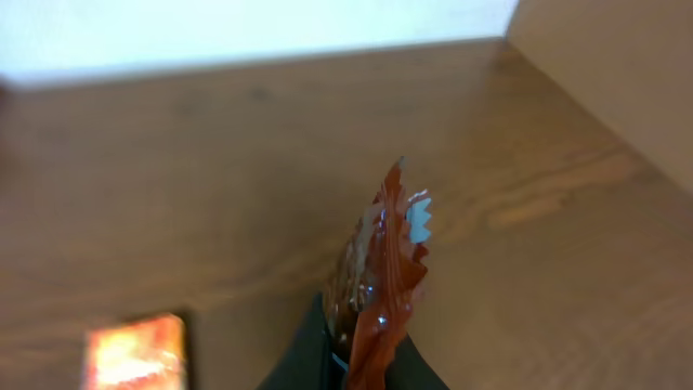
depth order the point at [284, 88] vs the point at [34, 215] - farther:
the point at [284, 88]
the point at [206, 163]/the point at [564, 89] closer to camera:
the point at [206, 163]
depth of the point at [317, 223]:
33.8 cm
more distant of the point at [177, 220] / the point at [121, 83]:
the point at [121, 83]
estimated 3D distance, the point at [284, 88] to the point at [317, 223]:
22.1 cm
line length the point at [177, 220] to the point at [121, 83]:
23.7 cm
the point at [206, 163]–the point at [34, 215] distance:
15.4 cm
